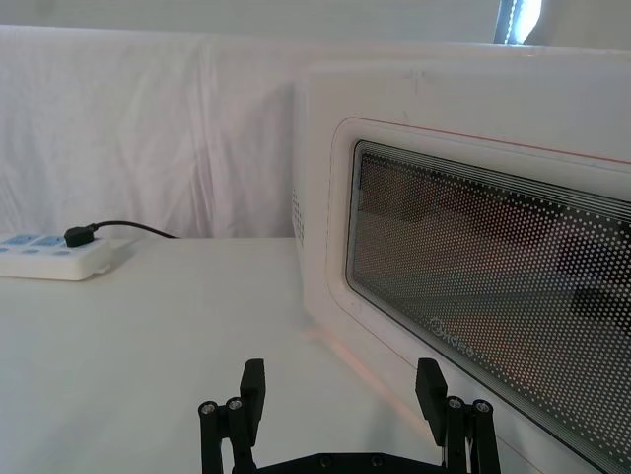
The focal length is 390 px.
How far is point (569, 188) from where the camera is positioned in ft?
0.556

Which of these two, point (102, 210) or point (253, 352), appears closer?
point (253, 352)

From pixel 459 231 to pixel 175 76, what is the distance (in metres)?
0.528

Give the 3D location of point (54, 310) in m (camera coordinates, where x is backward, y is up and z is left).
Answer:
(-0.414, -0.079, 0.283)

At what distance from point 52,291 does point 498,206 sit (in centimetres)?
47.8

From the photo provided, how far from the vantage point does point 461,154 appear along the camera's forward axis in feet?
0.690

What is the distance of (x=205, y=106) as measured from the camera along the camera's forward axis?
0.609 m

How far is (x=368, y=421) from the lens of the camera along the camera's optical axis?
288 millimetres

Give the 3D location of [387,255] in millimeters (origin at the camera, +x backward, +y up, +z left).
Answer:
(-283, -13, -50)

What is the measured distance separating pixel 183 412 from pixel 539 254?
263mm

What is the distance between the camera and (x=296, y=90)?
1.940 feet

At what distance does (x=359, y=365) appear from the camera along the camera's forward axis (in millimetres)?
343

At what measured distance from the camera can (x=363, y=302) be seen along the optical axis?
12.22 inches

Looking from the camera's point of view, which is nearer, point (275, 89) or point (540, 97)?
point (540, 97)

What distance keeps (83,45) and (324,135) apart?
474 millimetres

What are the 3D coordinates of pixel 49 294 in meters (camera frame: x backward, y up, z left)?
(-0.444, -0.066, 0.309)

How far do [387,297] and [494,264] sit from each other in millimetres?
96

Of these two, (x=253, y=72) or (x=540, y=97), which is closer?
(x=540, y=97)

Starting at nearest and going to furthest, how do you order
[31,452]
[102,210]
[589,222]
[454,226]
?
[589,222], [454,226], [31,452], [102,210]

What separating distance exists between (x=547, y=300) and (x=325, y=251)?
189 millimetres

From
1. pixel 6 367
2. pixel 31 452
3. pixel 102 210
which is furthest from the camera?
pixel 102 210

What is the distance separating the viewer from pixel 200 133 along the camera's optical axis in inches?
24.53

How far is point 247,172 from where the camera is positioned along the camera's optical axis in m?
0.654
